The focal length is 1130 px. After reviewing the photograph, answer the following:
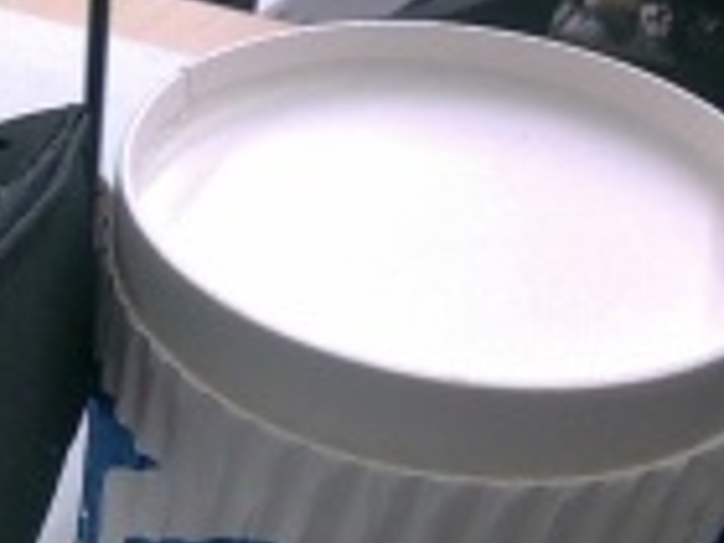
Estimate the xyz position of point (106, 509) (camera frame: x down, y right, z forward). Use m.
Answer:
(0.019, -0.021, 0.093)

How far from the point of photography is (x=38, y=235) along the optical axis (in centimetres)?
8.4

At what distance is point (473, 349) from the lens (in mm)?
80

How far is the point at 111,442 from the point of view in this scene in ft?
0.299

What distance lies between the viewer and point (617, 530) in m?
0.079

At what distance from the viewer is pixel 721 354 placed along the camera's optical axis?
79 millimetres

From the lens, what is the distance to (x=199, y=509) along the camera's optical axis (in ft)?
0.272

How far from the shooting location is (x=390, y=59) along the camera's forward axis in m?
0.100

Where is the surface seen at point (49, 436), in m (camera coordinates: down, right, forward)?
(0.013, -0.025, 0.089)

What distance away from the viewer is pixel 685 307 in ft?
0.283

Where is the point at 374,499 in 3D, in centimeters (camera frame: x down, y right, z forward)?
(1.5, 0.1, 7.7)

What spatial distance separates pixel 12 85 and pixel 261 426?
41.1 cm

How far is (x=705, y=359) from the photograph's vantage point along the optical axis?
79 millimetres

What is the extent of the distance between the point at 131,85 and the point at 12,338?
1.330 feet

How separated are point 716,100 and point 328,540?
0.122 meters
